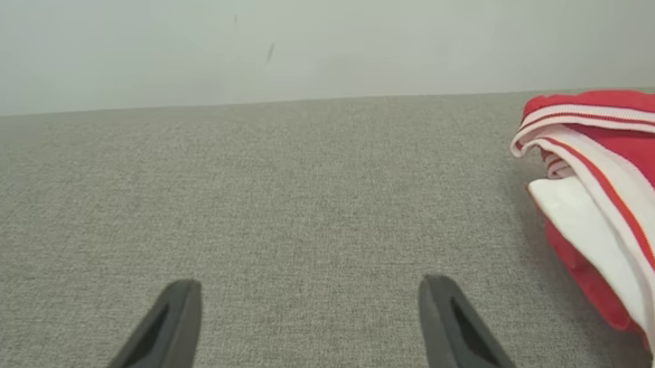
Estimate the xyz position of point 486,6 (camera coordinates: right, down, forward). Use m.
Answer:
(0.132, -0.147, 0.474)

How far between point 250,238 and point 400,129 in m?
0.122

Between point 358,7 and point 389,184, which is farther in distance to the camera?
point 358,7

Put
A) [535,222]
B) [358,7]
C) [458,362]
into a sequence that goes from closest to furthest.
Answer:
[458,362], [535,222], [358,7]

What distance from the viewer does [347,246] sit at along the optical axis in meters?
0.227

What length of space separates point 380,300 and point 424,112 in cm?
16.1

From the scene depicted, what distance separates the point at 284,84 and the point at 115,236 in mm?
294

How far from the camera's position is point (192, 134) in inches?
12.67

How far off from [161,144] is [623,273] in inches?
9.39

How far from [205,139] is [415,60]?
0.799ft

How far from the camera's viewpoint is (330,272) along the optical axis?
214mm

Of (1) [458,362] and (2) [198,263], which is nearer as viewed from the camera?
(1) [458,362]

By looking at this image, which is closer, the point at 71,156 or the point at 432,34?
the point at 71,156

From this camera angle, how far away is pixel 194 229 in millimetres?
241

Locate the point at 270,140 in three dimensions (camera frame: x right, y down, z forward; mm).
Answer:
(-32, -24, 309)

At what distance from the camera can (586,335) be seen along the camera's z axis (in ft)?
0.608

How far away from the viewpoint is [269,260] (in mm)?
221

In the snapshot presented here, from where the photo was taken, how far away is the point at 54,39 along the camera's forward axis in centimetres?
49.6

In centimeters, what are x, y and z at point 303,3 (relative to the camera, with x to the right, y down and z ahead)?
(-2.0, -14.9, 47.4)

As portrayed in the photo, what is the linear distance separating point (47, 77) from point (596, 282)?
19.50 inches

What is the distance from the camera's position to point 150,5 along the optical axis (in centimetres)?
48.0

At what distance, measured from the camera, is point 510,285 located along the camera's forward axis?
0.673ft

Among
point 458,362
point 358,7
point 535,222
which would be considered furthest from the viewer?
point 358,7
